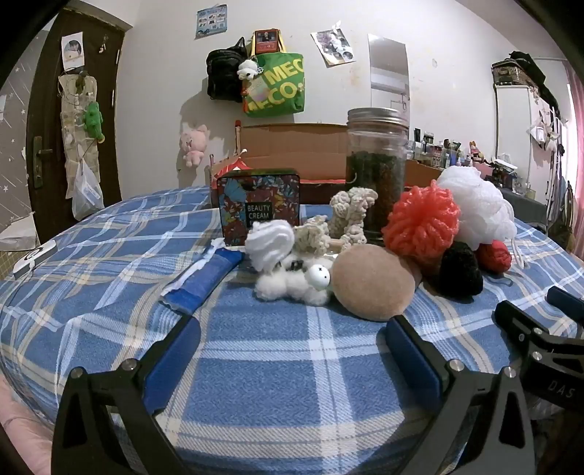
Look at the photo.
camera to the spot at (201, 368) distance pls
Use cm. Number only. 9.2
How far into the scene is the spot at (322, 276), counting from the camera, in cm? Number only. 13.4
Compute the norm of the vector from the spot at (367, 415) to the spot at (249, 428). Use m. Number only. 0.049
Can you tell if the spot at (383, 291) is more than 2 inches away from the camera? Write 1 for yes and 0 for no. 1
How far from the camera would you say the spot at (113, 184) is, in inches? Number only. 45.7
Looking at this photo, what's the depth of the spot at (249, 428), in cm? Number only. 6.8
